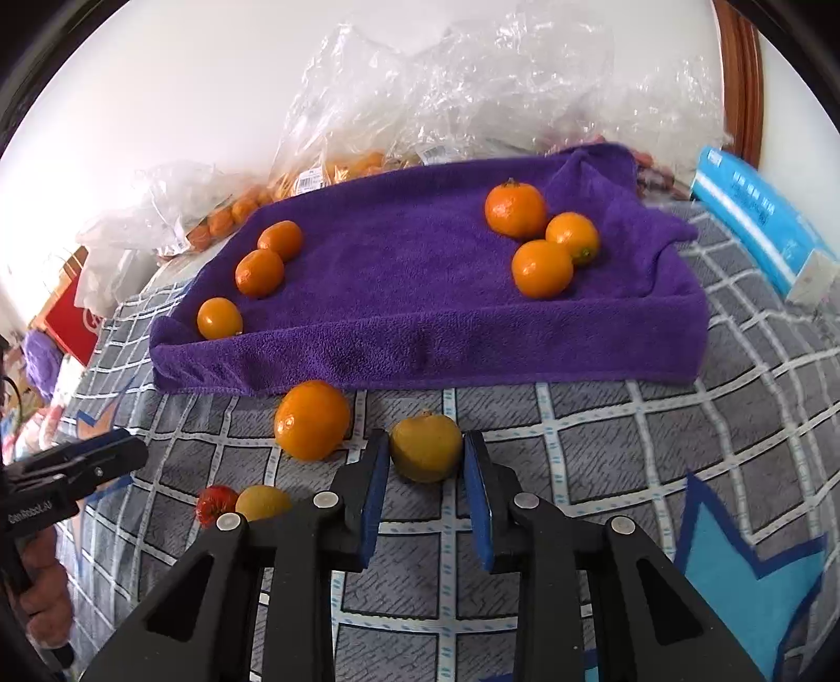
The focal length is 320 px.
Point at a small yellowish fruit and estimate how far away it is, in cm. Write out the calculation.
Pixel: (426, 447)
Opposite edges: (390, 447), (461, 447)
Apparent size = 461 - 390 = 71 px
True size ≈ 2.5 cm
Depth = focal length * true size / apparent size = 320 * 2.5 / 71 = 11.3 cm
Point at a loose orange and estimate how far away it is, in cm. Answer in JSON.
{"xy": [312, 418], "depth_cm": 12.6}
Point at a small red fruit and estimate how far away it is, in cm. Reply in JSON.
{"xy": [216, 505], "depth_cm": 10.9}
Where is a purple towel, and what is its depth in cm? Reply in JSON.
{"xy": [420, 294], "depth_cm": 19.0}
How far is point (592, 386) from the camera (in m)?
0.132
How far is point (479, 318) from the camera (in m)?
0.124
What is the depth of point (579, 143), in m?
0.247
